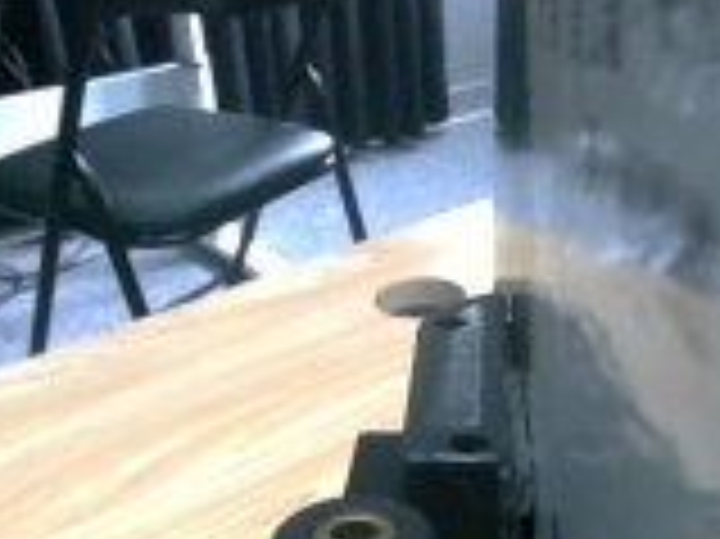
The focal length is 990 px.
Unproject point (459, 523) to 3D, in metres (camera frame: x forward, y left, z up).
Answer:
(0.091, -0.010, -0.024)

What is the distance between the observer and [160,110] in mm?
1552

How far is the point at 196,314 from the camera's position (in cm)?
54.1

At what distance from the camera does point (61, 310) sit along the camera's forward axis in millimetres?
1768

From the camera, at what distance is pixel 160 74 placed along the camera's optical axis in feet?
6.527

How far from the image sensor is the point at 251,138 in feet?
4.610

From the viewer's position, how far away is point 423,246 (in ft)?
1.961

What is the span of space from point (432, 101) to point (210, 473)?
235.4 cm

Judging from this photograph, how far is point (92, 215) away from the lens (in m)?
1.181

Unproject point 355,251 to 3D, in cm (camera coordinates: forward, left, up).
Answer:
(60.0, 0.1, 1.0)

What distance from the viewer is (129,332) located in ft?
1.733

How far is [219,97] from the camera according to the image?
230.9 centimetres

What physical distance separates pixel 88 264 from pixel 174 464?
1573mm

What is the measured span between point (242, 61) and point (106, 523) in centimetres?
205.3

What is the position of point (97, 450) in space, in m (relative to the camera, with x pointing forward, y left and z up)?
(0.429, 0.110, -0.078)
